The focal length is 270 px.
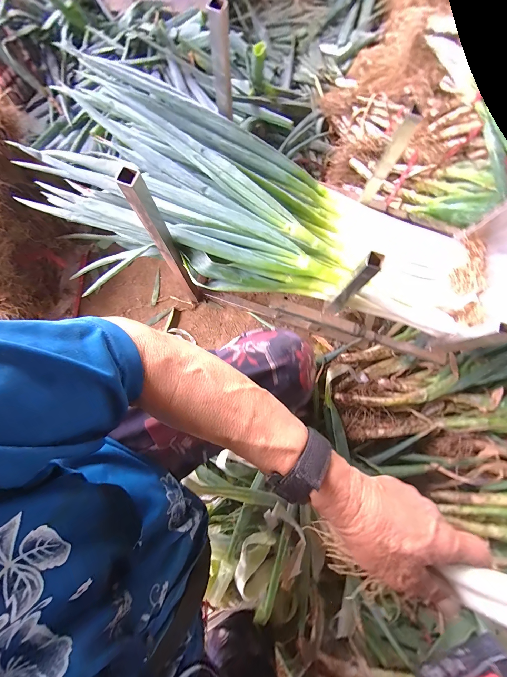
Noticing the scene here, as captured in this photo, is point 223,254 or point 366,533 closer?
point 366,533

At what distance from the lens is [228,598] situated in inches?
20.52

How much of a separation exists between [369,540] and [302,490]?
58mm

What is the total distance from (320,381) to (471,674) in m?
0.54

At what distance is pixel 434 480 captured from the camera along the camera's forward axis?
69.3cm

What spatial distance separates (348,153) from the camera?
0.75m

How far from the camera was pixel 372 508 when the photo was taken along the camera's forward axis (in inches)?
8.26

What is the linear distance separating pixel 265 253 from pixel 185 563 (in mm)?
488

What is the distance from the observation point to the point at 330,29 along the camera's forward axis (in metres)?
0.95

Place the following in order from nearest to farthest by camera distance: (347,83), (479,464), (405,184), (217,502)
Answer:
(217,502) < (479,464) < (405,184) < (347,83)

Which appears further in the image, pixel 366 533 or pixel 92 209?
pixel 92 209

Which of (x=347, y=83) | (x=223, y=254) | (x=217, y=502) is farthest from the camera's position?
(x=347, y=83)

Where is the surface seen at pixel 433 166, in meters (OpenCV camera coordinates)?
(0.490, -0.467, 0.732)

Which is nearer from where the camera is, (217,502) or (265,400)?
(265,400)

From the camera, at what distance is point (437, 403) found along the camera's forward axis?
0.70 m

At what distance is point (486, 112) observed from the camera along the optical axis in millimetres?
660

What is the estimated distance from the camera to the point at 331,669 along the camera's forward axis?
1.758 feet

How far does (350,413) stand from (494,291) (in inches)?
15.67

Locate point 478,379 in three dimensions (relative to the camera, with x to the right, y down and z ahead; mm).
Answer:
(561, 102, 671)

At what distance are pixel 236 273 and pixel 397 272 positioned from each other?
385 millimetres

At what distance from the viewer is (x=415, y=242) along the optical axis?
2.095 feet

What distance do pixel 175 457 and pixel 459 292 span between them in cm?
64.5

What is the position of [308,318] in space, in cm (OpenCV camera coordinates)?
(12.5, -4.6, 61.0)
